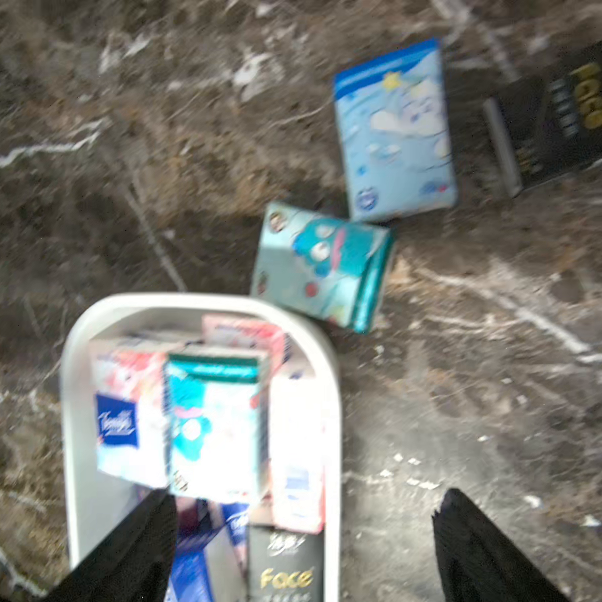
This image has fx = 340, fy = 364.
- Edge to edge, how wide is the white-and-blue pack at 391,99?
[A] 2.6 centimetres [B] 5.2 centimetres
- [B] 5.2 centimetres
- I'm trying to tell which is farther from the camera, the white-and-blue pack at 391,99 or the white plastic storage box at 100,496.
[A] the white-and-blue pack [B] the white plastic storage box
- [B] the white plastic storage box
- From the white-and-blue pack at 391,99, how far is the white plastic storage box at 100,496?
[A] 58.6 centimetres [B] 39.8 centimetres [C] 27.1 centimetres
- [C] 27.1 centimetres
